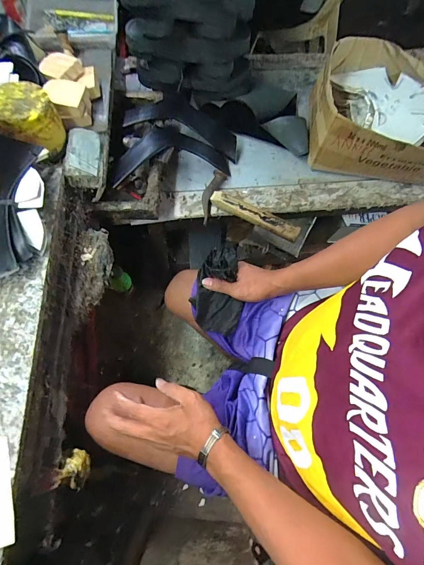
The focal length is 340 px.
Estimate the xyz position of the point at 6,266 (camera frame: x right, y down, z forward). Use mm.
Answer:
(-276, -22, 457)

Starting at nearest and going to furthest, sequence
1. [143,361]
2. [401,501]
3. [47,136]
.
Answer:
[401,501]
[47,136]
[143,361]

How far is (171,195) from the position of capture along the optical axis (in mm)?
760

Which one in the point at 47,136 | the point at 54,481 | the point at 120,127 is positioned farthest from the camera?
the point at 120,127

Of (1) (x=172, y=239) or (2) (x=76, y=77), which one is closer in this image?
(2) (x=76, y=77)

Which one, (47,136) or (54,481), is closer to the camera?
(54,481)

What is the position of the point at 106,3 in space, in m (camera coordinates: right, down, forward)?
(-0.211, -0.561, 0.692)

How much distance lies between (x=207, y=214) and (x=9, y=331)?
0.443 metres

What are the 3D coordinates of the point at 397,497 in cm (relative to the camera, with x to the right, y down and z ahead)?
(12.2, 14.1, 21.5)

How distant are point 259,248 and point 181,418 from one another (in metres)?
0.708

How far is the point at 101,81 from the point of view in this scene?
0.660 meters

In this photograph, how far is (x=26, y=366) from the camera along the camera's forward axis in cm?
45.4

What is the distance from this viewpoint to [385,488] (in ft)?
0.741

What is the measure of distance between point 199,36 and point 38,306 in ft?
2.052

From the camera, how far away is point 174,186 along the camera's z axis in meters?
0.764

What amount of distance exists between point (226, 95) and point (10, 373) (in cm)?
71.7

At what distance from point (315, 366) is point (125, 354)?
2.791 feet

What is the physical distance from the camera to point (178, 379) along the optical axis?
42.65 inches

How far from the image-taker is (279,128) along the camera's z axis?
77.9 centimetres

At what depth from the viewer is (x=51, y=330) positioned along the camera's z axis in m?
0.517

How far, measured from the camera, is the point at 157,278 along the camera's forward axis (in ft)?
3.616

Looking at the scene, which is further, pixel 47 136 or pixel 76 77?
pixel 76 77

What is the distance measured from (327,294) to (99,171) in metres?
0.467
